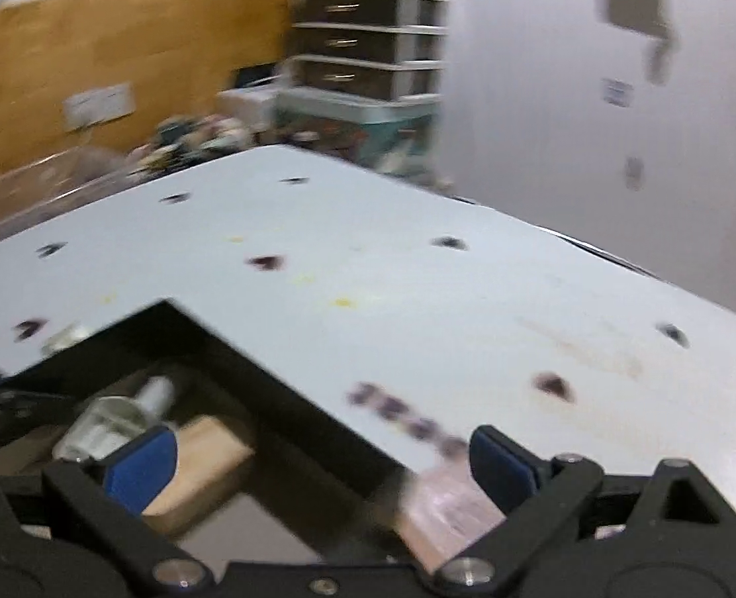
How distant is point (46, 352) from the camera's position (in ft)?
1.118

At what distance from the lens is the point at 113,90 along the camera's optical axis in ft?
3.423

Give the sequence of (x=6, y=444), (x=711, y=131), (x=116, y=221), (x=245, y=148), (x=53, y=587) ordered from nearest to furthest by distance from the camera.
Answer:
(x=53, y=587), (x=6, y=444), (x=116, y=221), (x=711, y=131), (x=245, y=148)

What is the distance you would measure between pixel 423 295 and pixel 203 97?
3.696 ft

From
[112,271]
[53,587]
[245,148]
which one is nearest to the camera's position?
[53,587]

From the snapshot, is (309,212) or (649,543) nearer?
(649,543)

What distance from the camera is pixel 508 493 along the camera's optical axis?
0.347ft

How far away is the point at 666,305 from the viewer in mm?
451

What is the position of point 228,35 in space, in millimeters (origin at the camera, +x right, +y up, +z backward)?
(-389, 764, -1233)

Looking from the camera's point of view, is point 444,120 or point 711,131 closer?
point 711,131

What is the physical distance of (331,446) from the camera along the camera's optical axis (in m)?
0.237

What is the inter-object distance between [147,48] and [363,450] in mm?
1244

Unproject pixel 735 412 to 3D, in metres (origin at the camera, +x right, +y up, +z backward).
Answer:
(0.316, -0.093, -0.325)

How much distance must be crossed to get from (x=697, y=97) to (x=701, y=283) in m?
0.421

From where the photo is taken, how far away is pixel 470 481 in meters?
0.262

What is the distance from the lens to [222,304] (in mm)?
415

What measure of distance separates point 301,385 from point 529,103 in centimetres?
102.3

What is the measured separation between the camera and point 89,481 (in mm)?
73

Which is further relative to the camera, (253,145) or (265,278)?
(253,145)

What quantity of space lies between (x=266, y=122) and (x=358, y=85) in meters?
0.273

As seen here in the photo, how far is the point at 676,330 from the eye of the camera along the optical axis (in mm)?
417

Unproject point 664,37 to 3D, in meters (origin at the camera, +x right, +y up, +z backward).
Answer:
(0.648, 0.556, -0.803)

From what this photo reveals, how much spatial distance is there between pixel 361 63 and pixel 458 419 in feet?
3.257
